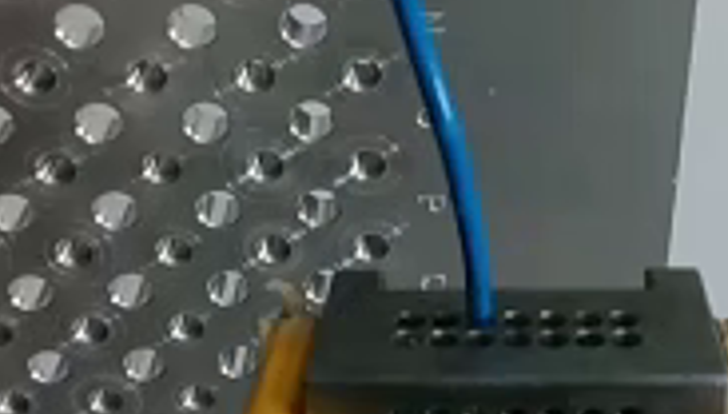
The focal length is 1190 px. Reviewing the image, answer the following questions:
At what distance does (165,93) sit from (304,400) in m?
0.122

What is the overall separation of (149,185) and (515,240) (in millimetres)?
74

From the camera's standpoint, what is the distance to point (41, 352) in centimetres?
26.6

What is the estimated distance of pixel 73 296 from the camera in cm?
25.7

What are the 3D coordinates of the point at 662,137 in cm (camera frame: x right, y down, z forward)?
(5.8, -1.4, 23.0)

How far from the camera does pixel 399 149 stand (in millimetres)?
234

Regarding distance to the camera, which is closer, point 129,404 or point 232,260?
point 232,260

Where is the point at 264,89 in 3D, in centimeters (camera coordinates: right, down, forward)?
(-1.9, -2.2, 22.8)

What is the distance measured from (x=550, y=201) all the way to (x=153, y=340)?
9.1 cm

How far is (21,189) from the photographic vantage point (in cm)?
24.3

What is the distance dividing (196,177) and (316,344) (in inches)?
4.88

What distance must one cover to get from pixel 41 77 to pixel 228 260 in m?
0.051

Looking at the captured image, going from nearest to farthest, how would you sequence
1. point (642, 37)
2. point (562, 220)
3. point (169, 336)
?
point (642, 37)
point (562, 220)
point (169, 336)

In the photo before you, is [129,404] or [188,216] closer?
[188,216]

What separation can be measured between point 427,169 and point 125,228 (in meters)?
0.062

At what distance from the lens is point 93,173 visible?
9.46 inches

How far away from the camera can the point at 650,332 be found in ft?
0.388

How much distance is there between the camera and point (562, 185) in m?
0.237

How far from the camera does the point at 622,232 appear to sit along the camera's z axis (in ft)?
0.797

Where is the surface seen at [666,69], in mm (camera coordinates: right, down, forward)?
(57, -26, 222)

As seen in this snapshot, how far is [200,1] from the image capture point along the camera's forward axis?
21.9cm

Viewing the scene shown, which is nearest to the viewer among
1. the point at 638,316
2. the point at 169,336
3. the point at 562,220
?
the point at 638,316

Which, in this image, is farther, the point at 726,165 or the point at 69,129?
the point at 726,165
